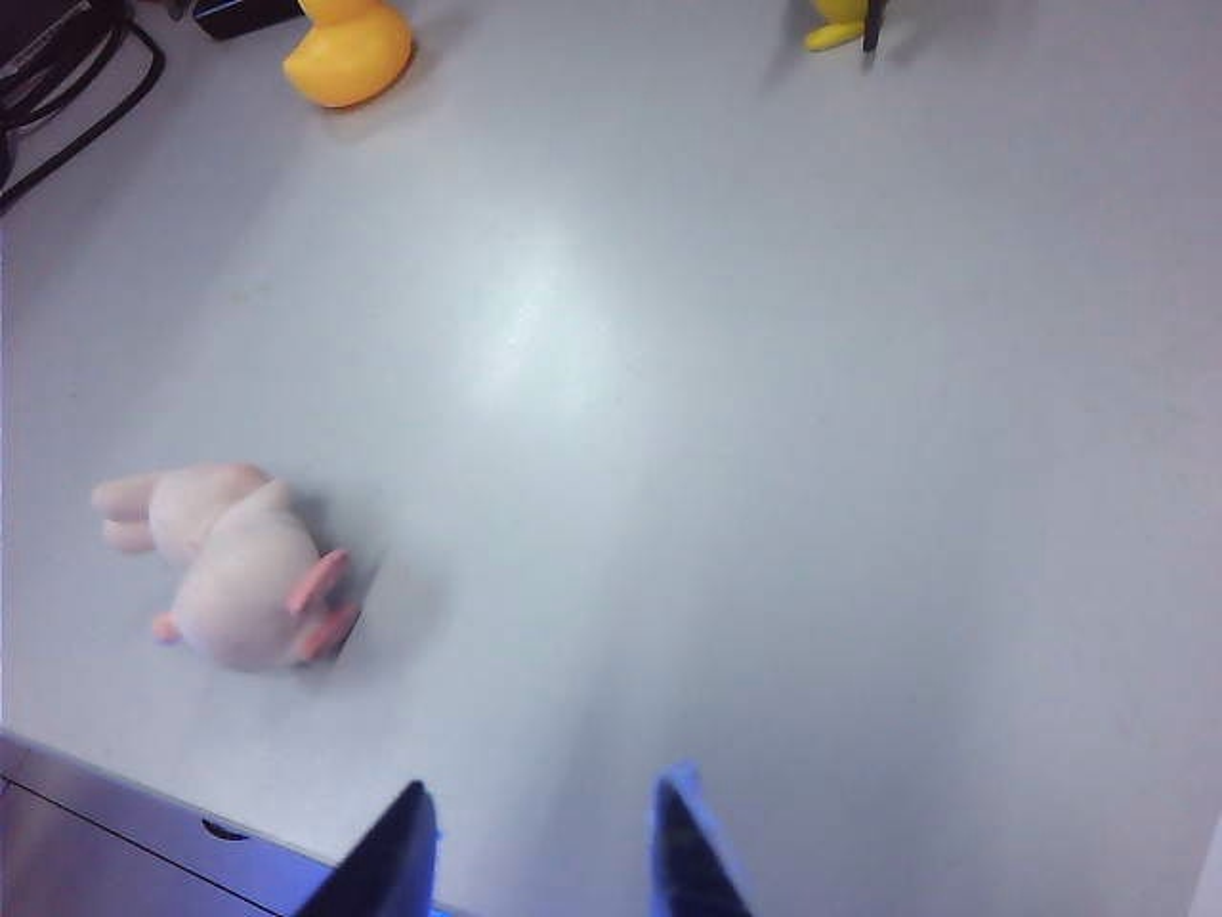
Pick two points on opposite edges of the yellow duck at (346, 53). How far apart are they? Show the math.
True size ≈ 4.4 cm
Endpoints: (291, 53), (411, 53)
Size in the image = 411 − 291 = 120 px
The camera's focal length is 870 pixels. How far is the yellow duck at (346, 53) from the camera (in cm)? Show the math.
Distance = focal length × true size / size in the image = 870 × 4.4 / 120 = 31.9 cm
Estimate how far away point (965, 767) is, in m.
0.147
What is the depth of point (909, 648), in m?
0.160
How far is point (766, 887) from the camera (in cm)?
14.8
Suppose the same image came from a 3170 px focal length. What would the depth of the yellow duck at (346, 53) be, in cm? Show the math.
Distance = focal length × true size / size in the image = 3170 × 4.4 / 120 = 116.2 cm
